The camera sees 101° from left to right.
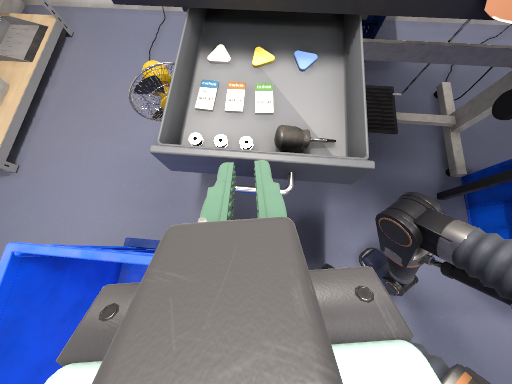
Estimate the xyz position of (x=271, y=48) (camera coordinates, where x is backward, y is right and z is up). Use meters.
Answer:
(-0.384, 0.028, 0.261)

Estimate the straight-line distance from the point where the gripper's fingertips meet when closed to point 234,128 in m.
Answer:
0.20

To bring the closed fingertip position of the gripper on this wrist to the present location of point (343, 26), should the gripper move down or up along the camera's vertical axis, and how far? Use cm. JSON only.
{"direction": "up", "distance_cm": 29.1}

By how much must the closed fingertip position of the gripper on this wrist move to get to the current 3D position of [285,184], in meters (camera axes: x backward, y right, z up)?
(-0.822, 0.147, 0.019)

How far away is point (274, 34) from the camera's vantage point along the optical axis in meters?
0.39

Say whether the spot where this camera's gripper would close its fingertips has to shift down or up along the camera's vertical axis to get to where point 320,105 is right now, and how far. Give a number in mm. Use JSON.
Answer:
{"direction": "up", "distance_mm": 127}

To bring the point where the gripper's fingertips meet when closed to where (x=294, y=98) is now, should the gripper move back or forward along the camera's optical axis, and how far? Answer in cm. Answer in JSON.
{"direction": "forward", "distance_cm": 18.7}

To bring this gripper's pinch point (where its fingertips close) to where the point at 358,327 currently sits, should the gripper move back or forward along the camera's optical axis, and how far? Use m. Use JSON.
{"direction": "back", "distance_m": 0.119}

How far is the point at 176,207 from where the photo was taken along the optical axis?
38.28 inches

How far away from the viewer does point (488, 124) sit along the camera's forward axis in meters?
1.05

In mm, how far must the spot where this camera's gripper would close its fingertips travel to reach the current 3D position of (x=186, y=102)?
250

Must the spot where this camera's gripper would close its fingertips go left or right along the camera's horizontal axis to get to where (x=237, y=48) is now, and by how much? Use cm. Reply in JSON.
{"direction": "left", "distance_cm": 2.5}

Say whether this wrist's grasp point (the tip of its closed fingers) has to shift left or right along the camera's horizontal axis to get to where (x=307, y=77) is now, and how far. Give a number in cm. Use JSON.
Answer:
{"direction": "right", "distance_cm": 9.8}

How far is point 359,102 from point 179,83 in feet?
0.87

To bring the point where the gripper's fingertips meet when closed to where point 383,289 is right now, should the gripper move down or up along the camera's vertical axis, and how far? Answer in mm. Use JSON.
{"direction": "down", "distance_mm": 43}

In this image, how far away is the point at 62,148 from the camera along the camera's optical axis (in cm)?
106.5

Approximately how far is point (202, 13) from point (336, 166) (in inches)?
15.05

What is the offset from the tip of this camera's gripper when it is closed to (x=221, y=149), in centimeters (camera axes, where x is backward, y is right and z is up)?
(-10.2, -3.5, 3.8)

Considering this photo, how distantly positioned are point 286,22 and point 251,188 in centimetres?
34.1

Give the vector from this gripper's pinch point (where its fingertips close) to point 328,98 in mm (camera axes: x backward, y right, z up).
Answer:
(-186, 130, 140)
